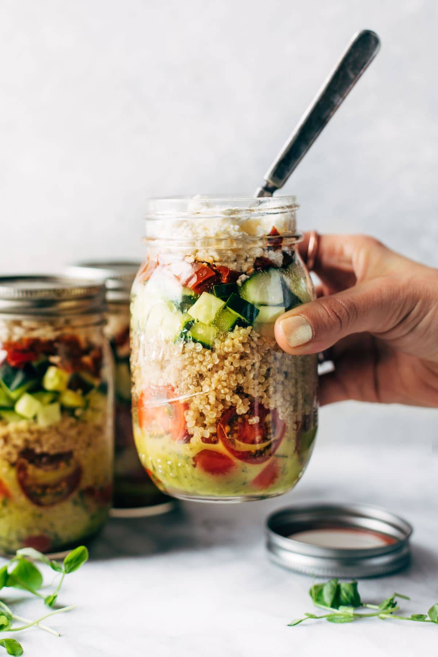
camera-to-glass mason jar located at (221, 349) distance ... 45.1 centimetres
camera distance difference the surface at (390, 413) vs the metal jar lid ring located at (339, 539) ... 20.2 centimetres
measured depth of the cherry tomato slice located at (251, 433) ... 45.8 centimetres
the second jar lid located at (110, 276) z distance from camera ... 59.2 centimetres
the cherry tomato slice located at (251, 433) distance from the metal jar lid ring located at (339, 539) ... 13.4 centimetres
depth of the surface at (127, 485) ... 61.8 centimetres
